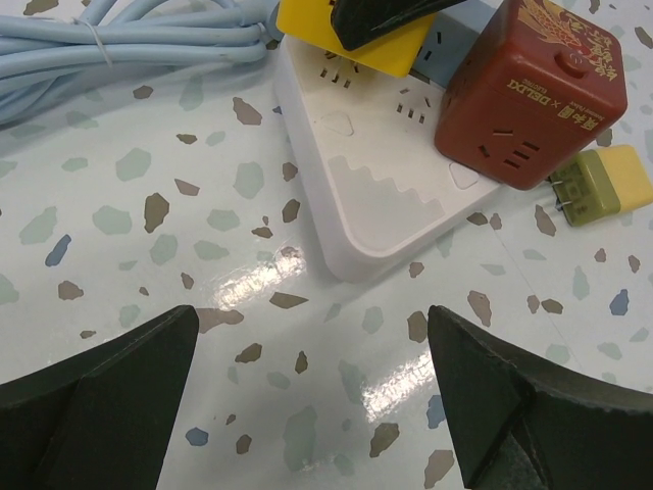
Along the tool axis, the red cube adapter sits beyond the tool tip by 6.3 cm.
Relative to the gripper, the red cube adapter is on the right.
